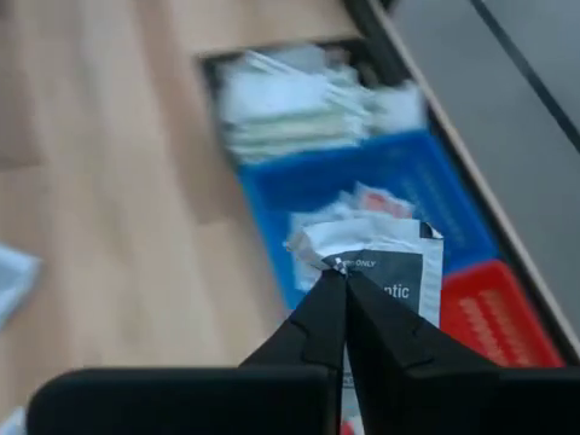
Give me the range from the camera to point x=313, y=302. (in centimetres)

That's 8.4 cm.

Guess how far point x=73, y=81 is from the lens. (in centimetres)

The camera is 34.8 cm from point x=73, y=81.

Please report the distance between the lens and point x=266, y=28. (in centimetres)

The camera is 41.1 cm from point x=266, y=28.

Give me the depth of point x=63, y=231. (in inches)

I'd estimate 11.5 in.

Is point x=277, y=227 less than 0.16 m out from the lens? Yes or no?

No

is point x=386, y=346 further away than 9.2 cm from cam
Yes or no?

No

